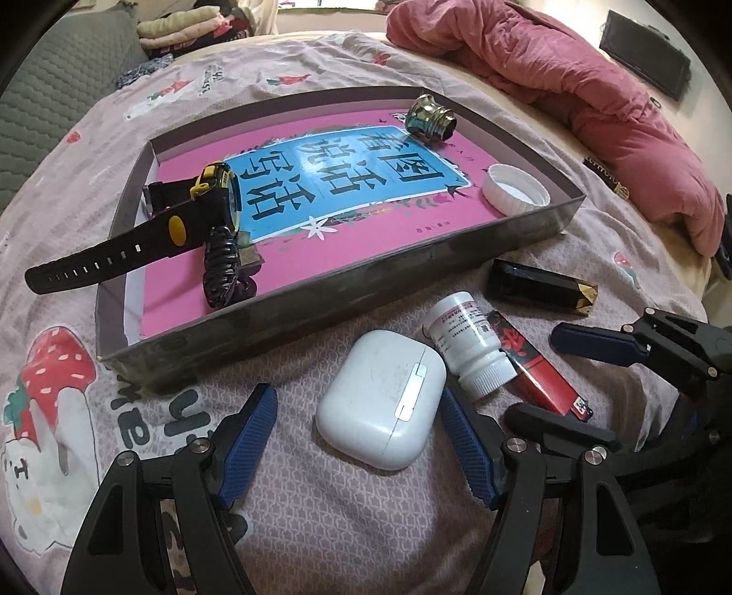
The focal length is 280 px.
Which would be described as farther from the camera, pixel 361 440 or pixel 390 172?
pixel 390 172

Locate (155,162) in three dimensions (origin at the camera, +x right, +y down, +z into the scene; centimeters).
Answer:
(-18.8, -13.9, 17.9)

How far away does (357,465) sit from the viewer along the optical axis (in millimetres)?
97

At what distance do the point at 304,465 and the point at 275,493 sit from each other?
1.7cm

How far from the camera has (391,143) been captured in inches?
8.18

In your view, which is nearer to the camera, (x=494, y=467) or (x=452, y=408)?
(x=494, y=467)

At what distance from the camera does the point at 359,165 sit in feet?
0.60

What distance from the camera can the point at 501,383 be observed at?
102 mm

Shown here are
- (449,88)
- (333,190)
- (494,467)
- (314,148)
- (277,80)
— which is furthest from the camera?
(449,88)

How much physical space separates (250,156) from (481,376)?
0.723 ft

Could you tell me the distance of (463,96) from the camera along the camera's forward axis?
0.33 meters

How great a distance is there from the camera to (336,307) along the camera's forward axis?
0.380ft

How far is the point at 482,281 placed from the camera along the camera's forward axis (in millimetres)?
148

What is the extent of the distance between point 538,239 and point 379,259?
136mm

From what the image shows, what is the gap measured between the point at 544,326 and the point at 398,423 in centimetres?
11.0

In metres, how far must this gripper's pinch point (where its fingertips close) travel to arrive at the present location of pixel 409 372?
0.03

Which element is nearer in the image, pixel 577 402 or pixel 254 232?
pixel 577 402

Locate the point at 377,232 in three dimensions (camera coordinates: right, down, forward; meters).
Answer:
(0.009, -0.044, 0.148)

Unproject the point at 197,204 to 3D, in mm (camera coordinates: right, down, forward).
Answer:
(-70, -47, 100)

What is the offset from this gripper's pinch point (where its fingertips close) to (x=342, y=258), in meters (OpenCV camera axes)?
(-0.009, -0.062, 0.008)

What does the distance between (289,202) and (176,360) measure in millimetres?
111

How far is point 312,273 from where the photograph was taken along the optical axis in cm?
13.3

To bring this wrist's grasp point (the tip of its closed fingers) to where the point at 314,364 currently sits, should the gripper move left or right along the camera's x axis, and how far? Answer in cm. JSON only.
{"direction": "left", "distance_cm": 2.0}

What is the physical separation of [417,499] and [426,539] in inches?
0.78

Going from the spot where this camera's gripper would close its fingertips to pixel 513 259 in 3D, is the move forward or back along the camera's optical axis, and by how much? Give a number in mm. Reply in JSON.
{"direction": "forward", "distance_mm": 24}

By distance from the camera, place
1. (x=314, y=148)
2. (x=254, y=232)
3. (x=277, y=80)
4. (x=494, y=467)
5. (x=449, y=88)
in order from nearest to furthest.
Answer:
(x=494, y=467), (x=254, y=232), (x=314, y=148), (x=277, y=80), (x=449, y=88)

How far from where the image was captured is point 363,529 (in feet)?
0.28
